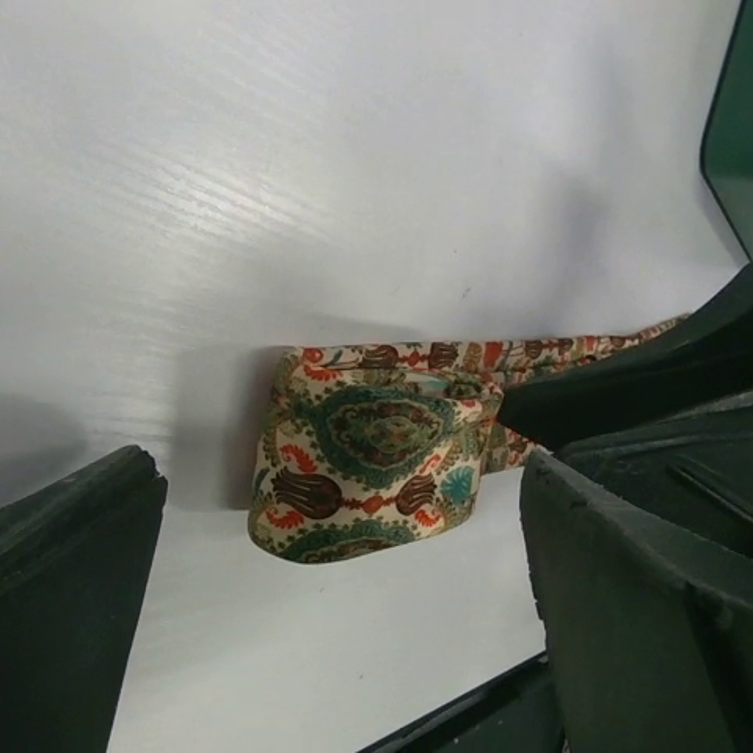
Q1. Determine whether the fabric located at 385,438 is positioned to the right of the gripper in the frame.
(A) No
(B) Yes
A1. (B) Yes

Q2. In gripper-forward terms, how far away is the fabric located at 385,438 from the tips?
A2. 19 millimetres

